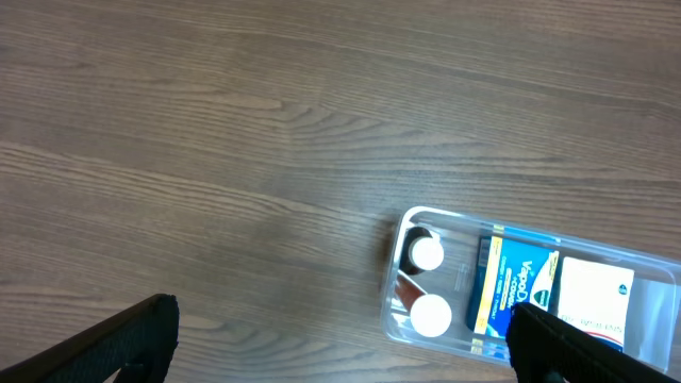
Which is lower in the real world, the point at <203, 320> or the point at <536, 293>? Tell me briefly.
The one that's lower is the point at <203, 320>.
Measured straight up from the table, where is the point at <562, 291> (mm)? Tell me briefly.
Measured up from the table, the point at <562, 291> is at 41 millimeters.
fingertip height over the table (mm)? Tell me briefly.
The tool tip's height over the table is 334 millimeters.
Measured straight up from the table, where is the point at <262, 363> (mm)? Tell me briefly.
Measured up from the table, the point at <262, 363> is at 0 millimeters.
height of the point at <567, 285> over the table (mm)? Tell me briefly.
Relative to the table, the height of the point at <567, 285> is 42 millimeters.
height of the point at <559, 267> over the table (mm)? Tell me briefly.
Relative to the table, the height of the point at <559, 267> is 38 millimeters.
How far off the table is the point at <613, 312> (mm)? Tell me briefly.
Measured up from the table, the point at <613, 312> is at 45 millimeters.
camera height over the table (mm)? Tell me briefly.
The lens's height over the table is 432 millimeters.
